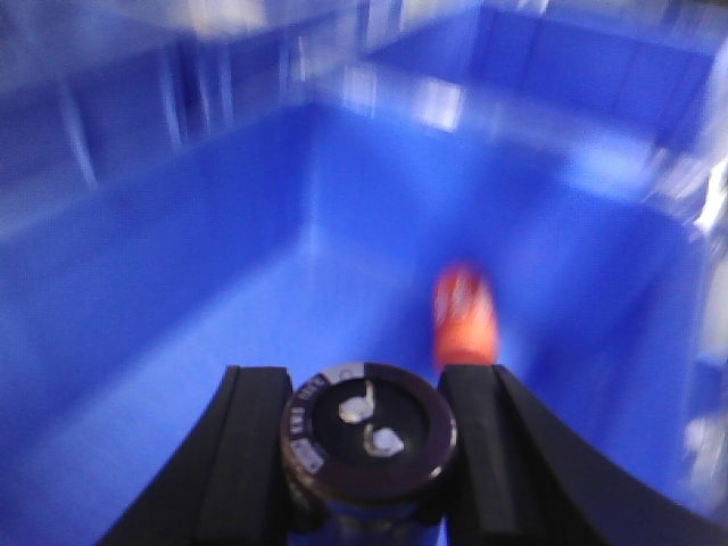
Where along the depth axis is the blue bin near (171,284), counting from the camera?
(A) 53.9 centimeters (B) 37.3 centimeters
(B) 37.3 centimeters
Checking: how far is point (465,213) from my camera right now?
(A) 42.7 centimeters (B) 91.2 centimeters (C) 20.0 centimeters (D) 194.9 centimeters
(A) 42.7 centimeters
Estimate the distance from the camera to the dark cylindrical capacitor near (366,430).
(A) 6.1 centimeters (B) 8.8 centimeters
(B) 8.8 centimeters
